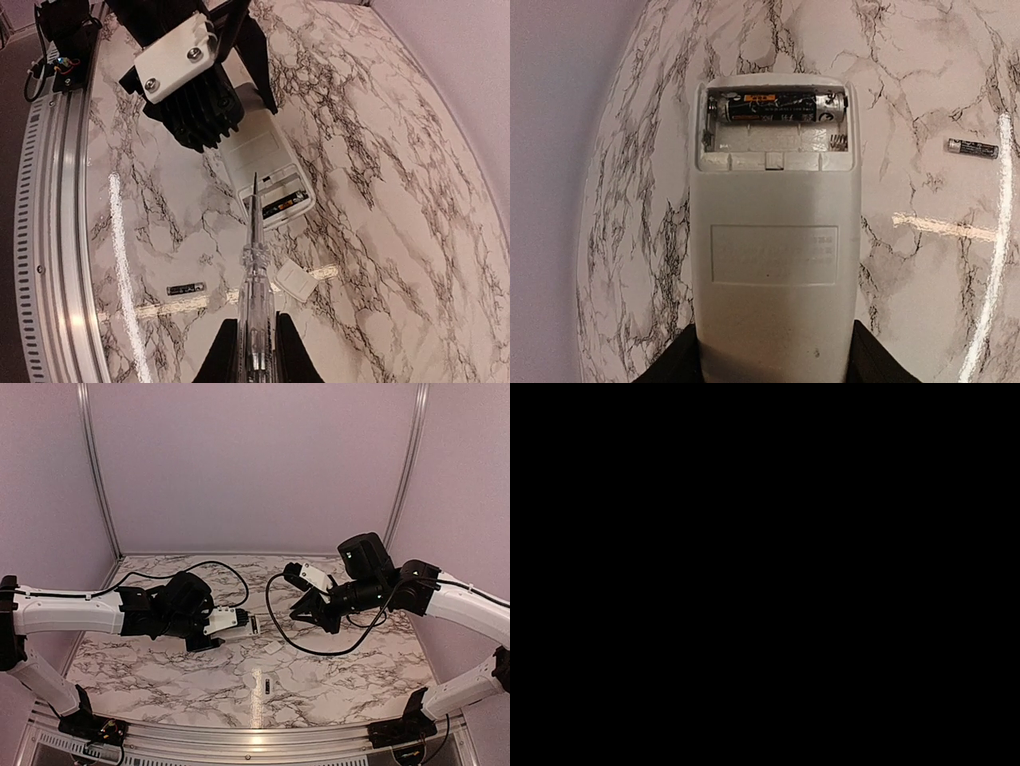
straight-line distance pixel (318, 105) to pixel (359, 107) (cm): 8.1
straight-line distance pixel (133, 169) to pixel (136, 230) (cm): 8.4
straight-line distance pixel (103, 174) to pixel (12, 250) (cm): 17.9
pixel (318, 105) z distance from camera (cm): 42.6
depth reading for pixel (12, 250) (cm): 27.6
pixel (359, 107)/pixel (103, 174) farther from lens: pixel (359, 107)
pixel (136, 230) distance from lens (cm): 31.6
